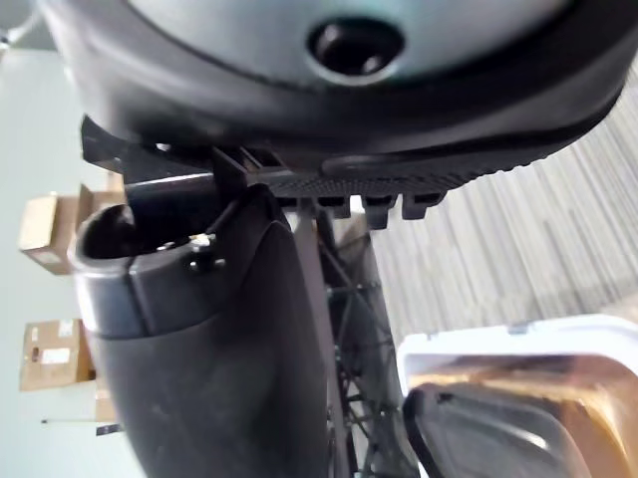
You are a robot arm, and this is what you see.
I need to know if the spot at pixel (178, 434) is closer than 0.024 m to the camera.
Answer:
Nope
Camera-to-spot at pixel (404, 119) range? [m] Tell me briefly.
Answer:
Maybe 0.054 m.
Distance, the spot at pixel (270, 335) to the spot at pixel (467, 154)? [m] Tell me briefly.
Answer:
Approximately 0.057 m.
Distance from camera to the spot at pixel (270, 335): does it exceed 0.049 m?
Answer:
Yep
